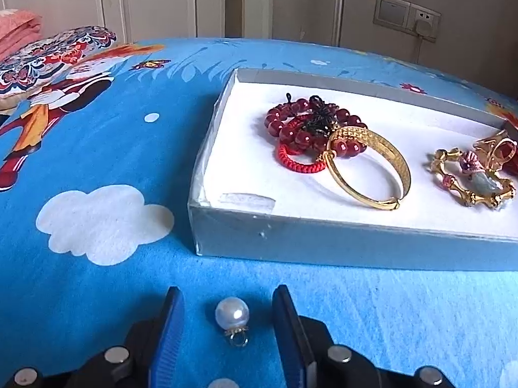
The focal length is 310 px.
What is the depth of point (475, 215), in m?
0.164
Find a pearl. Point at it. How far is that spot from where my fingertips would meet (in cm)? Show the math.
Where the fingertips would meet: pixel (228, 302), depth ≈ 13.1 cm
Pearl: pixel (230, 311), depth ≈ 11.9 cm
Ahead = object depth − fingertip depth = 11.9 − 13.1 = -1.2 cm
Right of the fingertips ≈ 0.1 cm
Down from the fingertips ≈ 0.1 cm
Straight-line distance = √(ahead² + right² + down²) = √((-1.2)² + 0.1² + 0.1²) = 1.2 cm
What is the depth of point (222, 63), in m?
0.337
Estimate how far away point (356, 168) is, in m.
0.193
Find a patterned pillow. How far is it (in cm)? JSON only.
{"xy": [34, 64], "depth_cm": 49.1}
